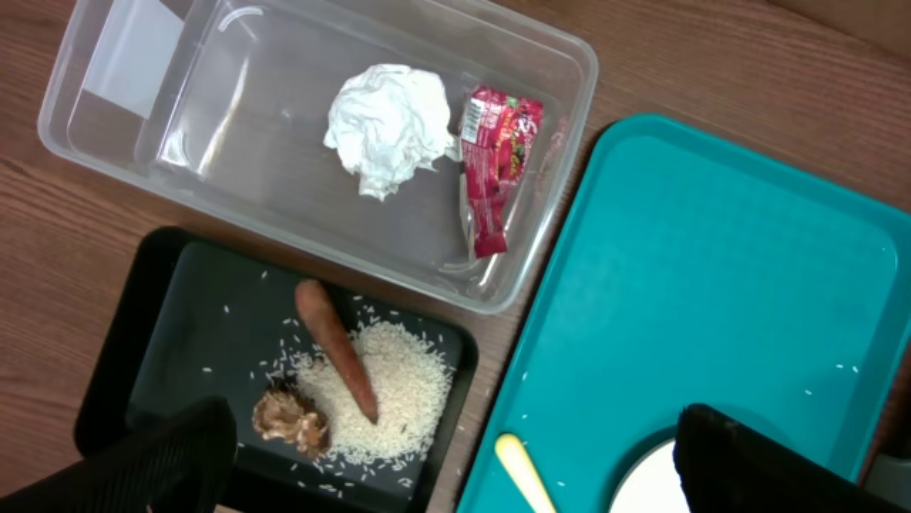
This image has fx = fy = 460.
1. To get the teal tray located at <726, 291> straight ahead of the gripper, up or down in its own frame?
down
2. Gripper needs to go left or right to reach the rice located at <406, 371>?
left
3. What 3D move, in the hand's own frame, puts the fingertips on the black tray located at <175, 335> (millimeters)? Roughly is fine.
left by 234, down by 153 and forward by 243
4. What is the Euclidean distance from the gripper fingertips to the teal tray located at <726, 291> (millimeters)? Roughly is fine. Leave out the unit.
381
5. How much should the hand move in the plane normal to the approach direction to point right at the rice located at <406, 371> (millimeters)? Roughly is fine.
left by 43 and down by 181
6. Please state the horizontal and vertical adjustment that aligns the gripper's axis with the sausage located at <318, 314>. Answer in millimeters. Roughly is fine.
left by 108 and down by 125
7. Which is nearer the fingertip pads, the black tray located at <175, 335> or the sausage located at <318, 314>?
sausage
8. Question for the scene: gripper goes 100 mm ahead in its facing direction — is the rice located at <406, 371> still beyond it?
yes
